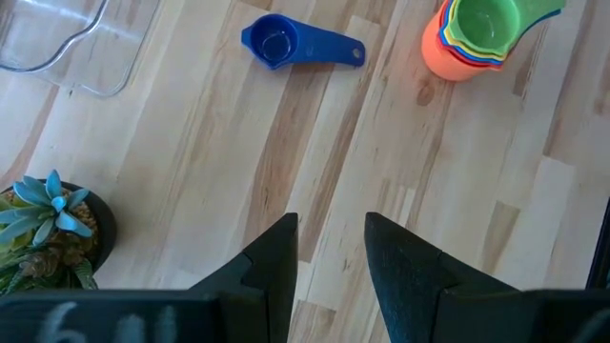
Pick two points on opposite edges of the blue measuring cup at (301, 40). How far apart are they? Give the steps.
Actual span ~ 12.1 cm
Edge pixels: (243, 42), (355, 39)
Span in the image = sqrt((355 - 243)**2 + (42 - 39)**2) = 112 px
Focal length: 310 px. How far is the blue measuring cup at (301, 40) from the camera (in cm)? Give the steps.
Depth = focal length * actual span / span in the image = 310 * 12.1 / 112 = 33.5 cm
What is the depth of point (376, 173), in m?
0.345
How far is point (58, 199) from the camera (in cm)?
22.2
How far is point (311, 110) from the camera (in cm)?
34.3
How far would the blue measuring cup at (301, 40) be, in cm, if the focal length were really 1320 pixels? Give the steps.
Depth = focal length * actual span / span in the image = 1320 * 12.1 / 112 = 142.6 cm
